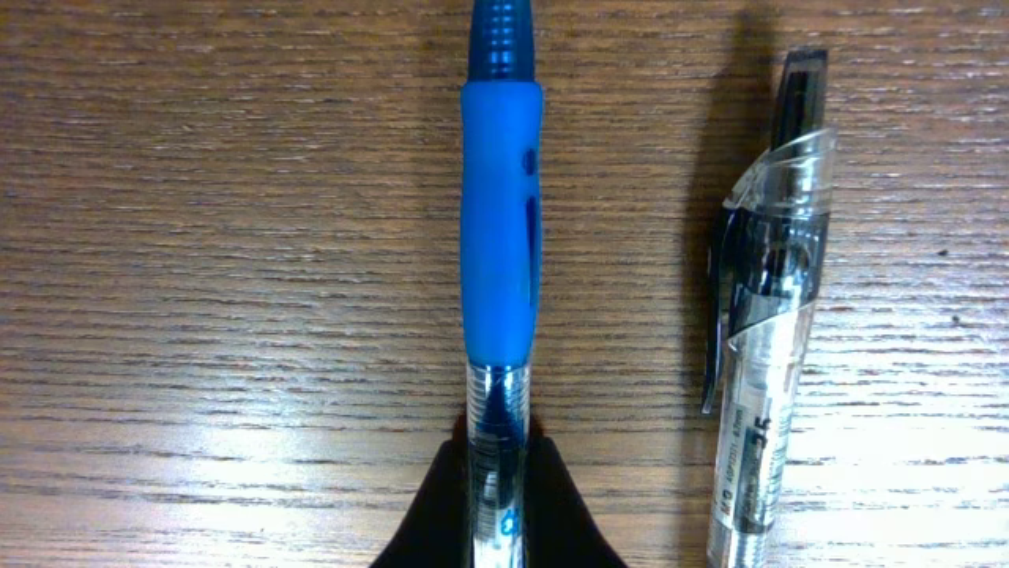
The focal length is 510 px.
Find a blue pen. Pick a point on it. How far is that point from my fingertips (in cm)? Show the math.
Where the fingertips would meet: at (500, 466), depth ≈ 9.5 cm
Blue pen: at (502, 93), depth ≈ 6.7 cm
Forward = object depth - fingertip depth = 6.7 - 9.5 = -2.8 cm
Right of the fingertips ≈ 0.1 cm
Down from the fingertips ≈ -5.9 cm
Distance = √(forward² + right² + down²) = √((-2.8)² + 0.1² + (-5.9)²) = 6.5 cm
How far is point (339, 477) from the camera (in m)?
0.101
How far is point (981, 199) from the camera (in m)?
0.077
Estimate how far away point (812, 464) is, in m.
0.095
